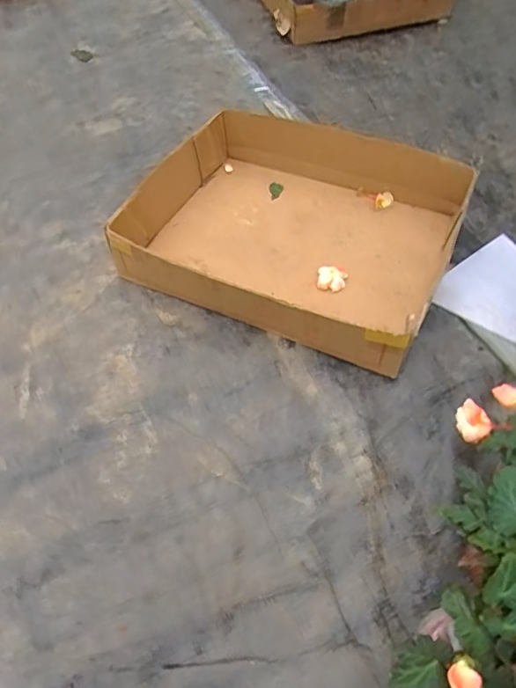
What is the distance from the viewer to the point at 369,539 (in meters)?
0.685

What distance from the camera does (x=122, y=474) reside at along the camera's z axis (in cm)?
75.3

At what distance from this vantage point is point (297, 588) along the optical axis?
656mm

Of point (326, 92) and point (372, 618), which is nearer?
point (372, 618)

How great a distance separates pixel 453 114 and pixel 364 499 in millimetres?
1048

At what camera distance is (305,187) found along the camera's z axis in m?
1.121

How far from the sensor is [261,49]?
1.542 metres

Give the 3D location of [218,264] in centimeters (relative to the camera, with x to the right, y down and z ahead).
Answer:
(-7.9, -16.1, 101.7)

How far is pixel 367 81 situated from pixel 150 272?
2.975 feet

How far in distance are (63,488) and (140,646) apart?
0.806ft

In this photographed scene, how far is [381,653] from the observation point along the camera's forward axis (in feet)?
1.978

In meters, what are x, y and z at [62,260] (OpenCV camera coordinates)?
(-0.394, -0.167, 1.012)

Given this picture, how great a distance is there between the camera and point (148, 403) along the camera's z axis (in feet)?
2.695

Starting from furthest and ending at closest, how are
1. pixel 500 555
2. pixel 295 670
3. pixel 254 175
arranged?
pixel 254 175, pixel 295 670, pixel 500 555

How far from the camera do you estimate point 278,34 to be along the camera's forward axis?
4.976ft

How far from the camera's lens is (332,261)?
0.984 metres

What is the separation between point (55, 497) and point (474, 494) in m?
0.573

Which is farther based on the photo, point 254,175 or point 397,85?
point 397,85

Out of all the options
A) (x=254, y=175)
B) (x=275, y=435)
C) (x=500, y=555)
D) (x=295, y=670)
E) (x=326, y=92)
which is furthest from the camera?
(x=326, y=92)

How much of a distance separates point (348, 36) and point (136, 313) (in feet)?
3.866

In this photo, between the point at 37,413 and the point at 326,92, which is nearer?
the point at 37,413

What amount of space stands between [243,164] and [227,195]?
10.0 cm

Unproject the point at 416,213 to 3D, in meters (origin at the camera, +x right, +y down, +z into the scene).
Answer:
(0.329, -0.272, 1.048)
